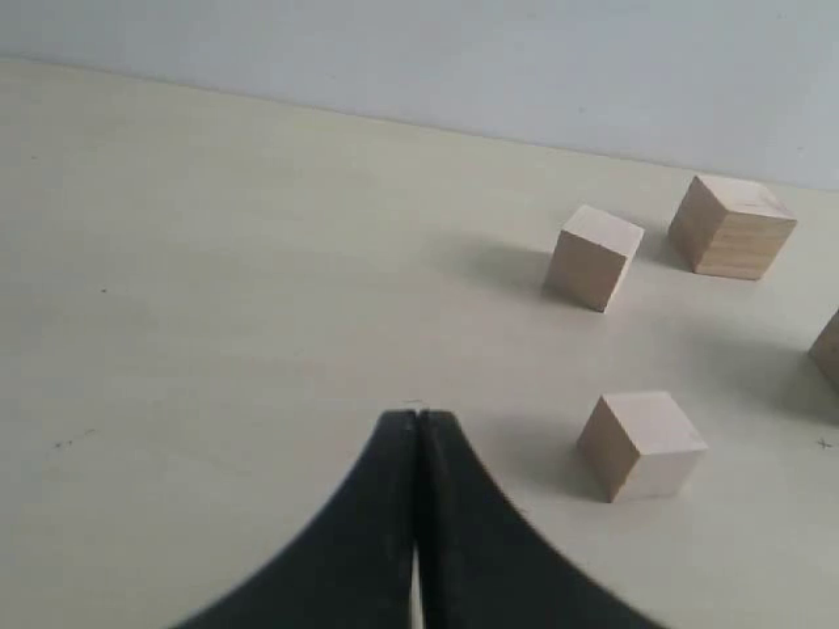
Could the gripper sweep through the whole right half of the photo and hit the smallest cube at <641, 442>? yes
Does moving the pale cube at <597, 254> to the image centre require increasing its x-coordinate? no
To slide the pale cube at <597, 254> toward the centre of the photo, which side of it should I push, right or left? right
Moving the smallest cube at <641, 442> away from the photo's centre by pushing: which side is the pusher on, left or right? left
